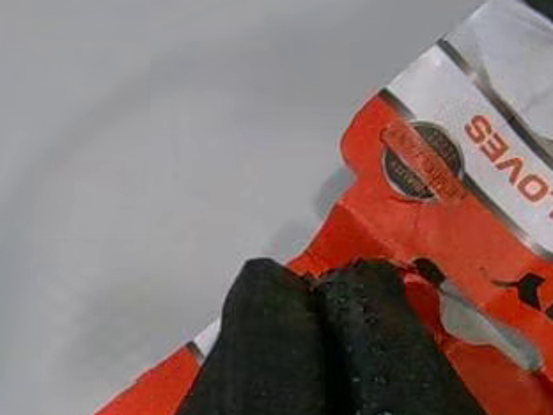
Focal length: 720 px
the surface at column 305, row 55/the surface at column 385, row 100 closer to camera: the surface at column 385, row 100
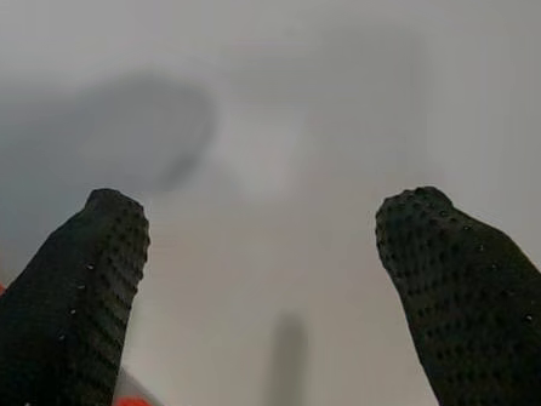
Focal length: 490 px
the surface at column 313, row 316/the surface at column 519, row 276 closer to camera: the surface at column 519, row 276
